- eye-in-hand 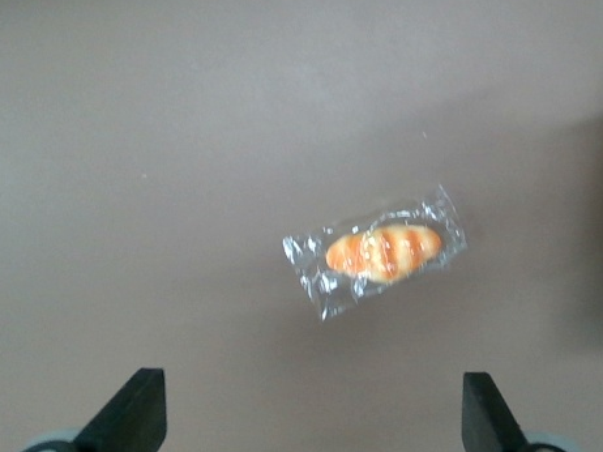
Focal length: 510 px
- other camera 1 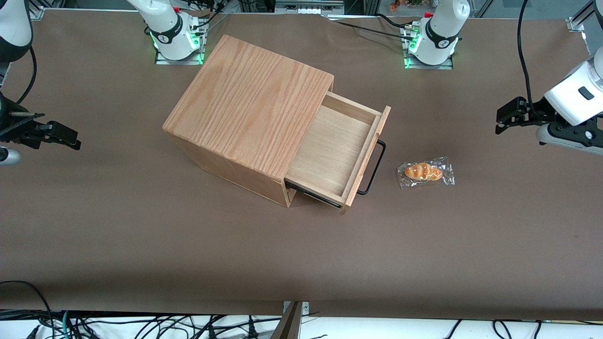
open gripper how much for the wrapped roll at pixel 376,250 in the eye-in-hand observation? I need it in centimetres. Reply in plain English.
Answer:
My estimate is 6.2 centimetres.
